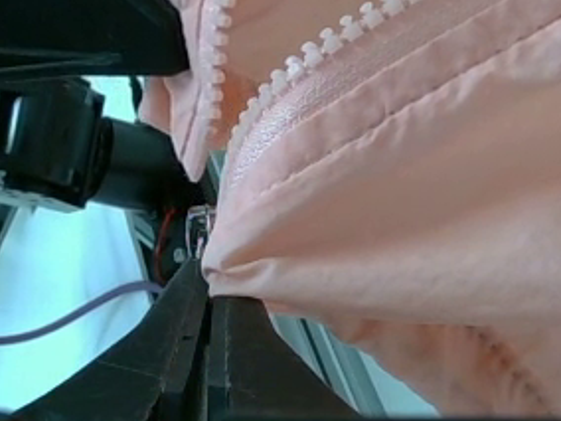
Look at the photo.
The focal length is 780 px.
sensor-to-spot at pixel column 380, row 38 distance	12.2cm.
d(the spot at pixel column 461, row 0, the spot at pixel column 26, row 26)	9.7cm.
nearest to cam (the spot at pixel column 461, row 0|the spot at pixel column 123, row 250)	The spot at pixel column 461, row 0.
